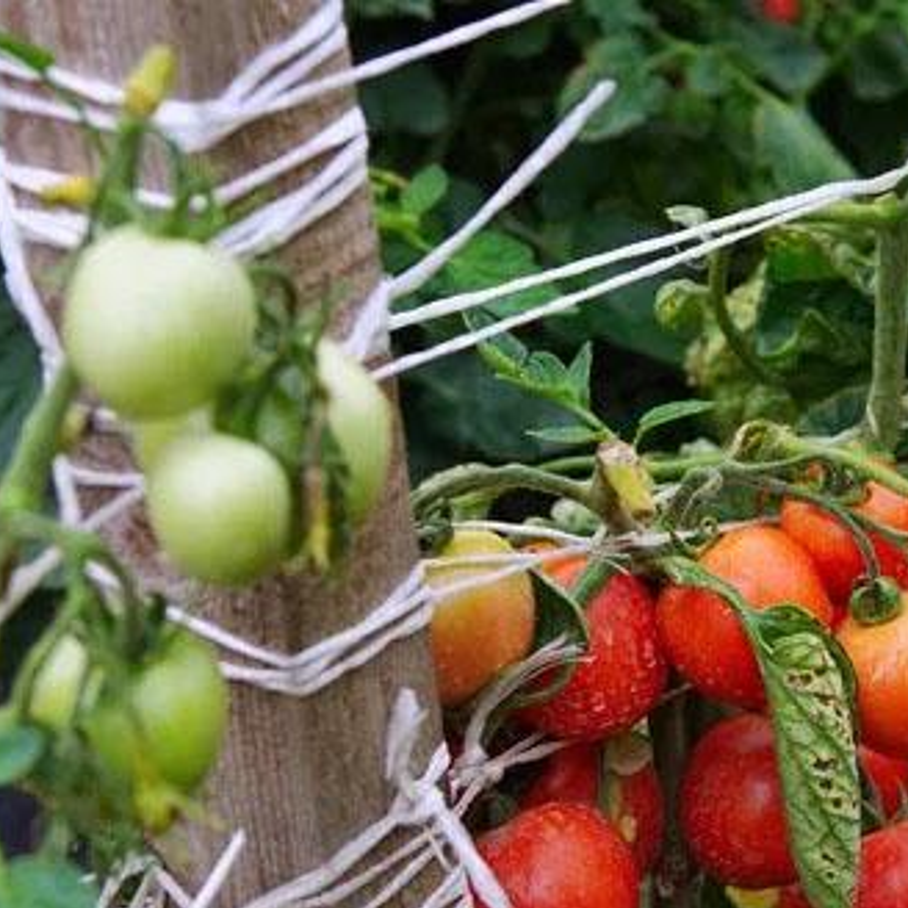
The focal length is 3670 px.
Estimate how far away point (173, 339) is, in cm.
85.1
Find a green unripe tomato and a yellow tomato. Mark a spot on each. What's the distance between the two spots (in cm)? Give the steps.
Green unripe tomato: at (156, 322), depth: about 84.9 cm
Yellow tomato: at (477, 613), depth: about 113.1 cm
Difference across the image: about 8.1 cm
Depth difference = 113.1 - 84.9 = 28.2 cm
Straight-line distance = sqrt(difference across the image^2 + depth difference^2) = sqrt(8.1^2 + 28.2^2) = 29.3 cm
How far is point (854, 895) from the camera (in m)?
1.165
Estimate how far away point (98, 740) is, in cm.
87.7
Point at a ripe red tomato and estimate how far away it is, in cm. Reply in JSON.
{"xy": [557, 903], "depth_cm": 114.9}
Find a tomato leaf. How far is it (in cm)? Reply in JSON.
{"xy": [812, 751], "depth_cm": 113.8}
